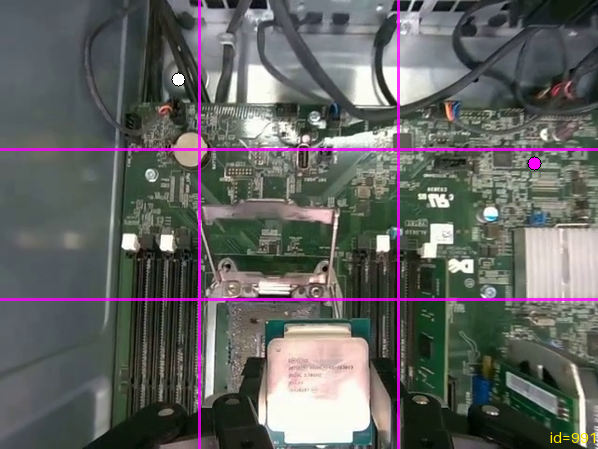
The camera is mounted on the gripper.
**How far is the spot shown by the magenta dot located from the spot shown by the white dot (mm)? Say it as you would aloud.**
two hundred twenty-two millimetres

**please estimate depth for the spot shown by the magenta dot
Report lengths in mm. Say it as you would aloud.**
two hundred thirteen millimetres

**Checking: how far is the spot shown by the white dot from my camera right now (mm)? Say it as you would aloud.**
two hundred thirty-five millimetres

